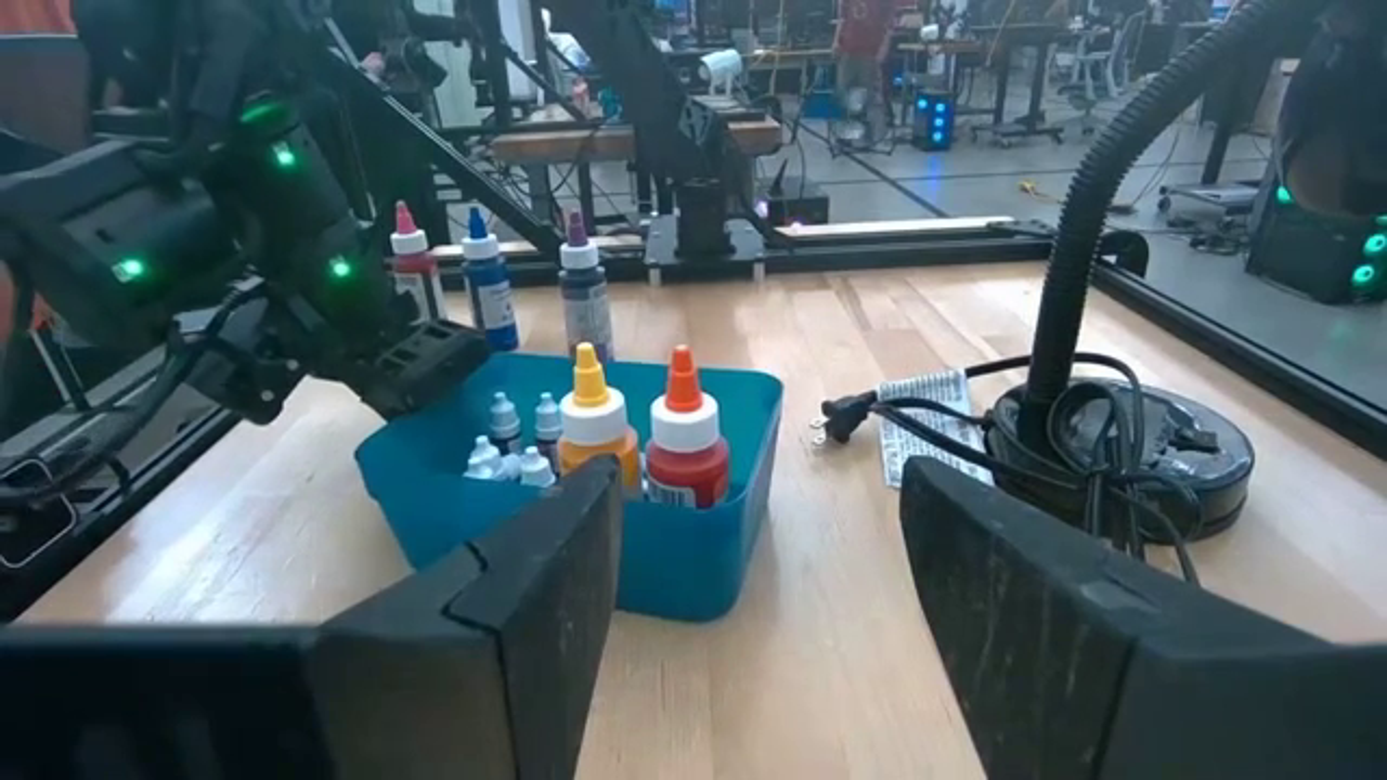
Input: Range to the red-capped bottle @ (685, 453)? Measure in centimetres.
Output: 27.1
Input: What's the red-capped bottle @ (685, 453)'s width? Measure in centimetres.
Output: 2.5
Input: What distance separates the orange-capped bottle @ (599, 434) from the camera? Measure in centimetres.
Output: 28.1
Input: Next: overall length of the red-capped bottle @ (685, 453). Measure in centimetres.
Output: 6.1
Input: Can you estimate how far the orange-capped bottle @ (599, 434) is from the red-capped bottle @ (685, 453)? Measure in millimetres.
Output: 37
